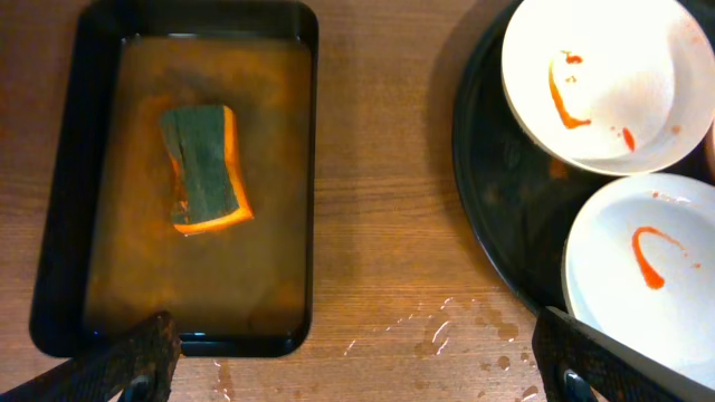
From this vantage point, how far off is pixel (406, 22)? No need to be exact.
roughly 0.33 metres
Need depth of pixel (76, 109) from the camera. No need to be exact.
roughly 0.27 metres
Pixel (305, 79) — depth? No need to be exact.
roughly 0.32 metres
